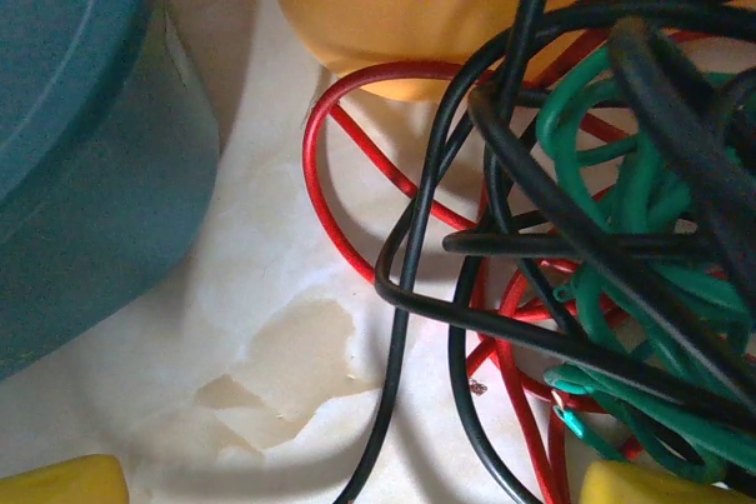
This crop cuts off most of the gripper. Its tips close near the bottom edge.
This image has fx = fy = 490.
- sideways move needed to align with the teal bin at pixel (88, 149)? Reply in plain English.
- With respect to the gripper tips, the lateral displacement of the teal bin at pixel (88, 149) is 3.2 cm to the left.
